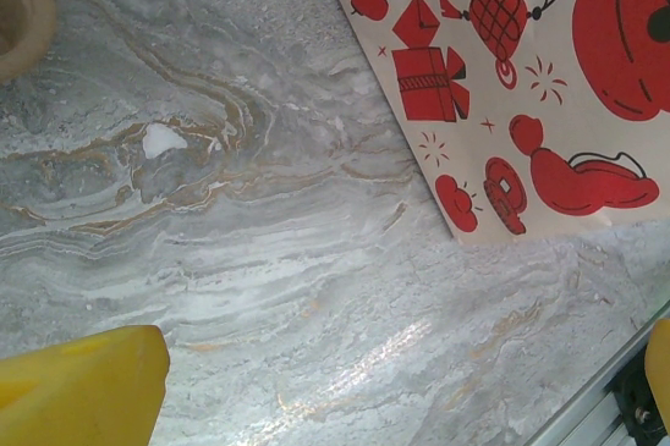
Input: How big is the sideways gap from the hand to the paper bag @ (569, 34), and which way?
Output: 6.8 cm right, approximately.
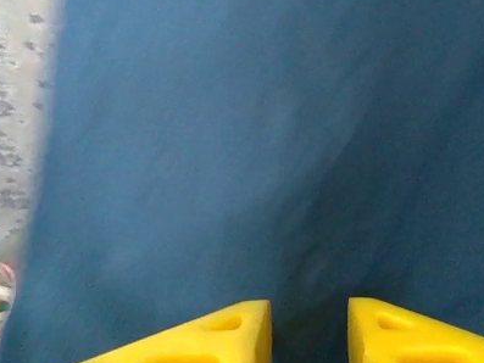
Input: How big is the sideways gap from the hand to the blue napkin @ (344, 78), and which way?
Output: 0.9 cm right, approximately.
